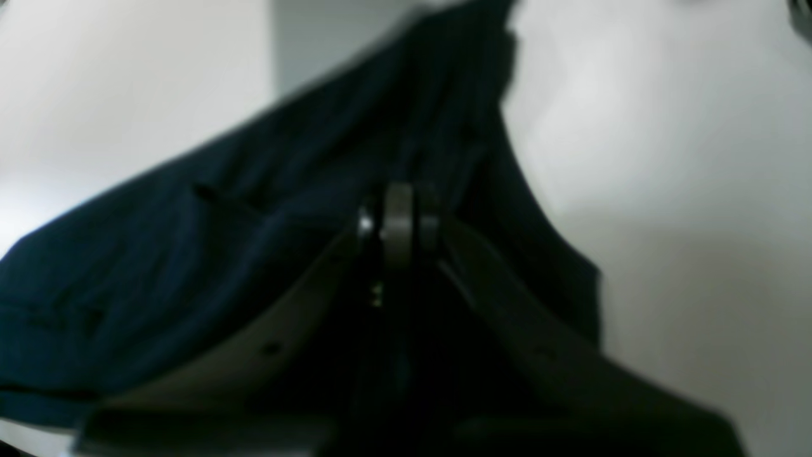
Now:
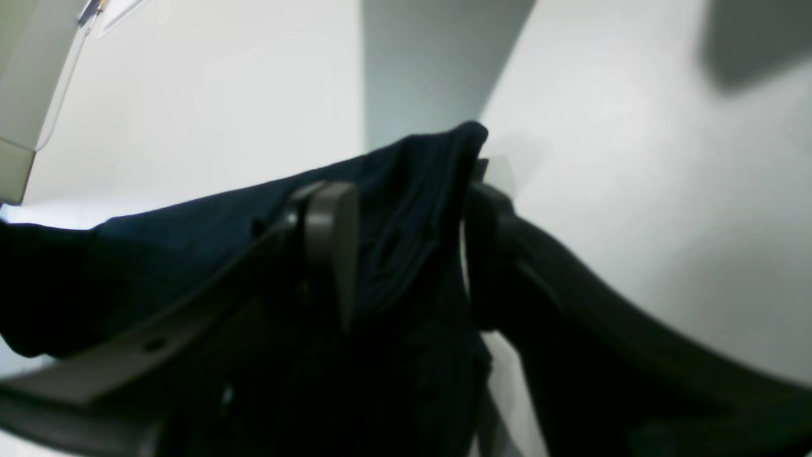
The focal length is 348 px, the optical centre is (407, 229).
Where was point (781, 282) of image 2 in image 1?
[752, 208]
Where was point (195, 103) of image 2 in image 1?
[78, 52]
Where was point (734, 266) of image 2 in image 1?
[698, 195]
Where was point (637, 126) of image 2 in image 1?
[587, 33]
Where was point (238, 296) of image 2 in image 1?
on the gripper
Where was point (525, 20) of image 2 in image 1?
out of view
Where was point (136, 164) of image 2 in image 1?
[19, 133]
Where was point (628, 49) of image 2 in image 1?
out of view
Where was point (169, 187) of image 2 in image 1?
[58, 157]
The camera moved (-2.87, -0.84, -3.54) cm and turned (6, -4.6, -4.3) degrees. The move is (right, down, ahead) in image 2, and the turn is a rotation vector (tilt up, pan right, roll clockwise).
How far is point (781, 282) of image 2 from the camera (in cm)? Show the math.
Same point in image 1: (752, 208)
Lens distortion: too large to triangulate
Depth ~ 15.3 cm
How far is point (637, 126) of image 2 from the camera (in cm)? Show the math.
Same point in image 1: (587, 33)
Lens distortion: small
Corrected for the turn = (587, 33) rotated by (-6, 4.6, 4.3) degrees = (627, 85)
Parallax in y = 85 - 126 = -41 px
Pixels from centre = 85 - 229 = -144 px
Depth = (focal length * move down - pixels from centre * move ahead) / parallax = (348 * (-0.84) - (-144) * (-3.54)) / (-41) = (-292.32 - 509.76) / (-41) = -802.08 / (-41) = 19.6 cm
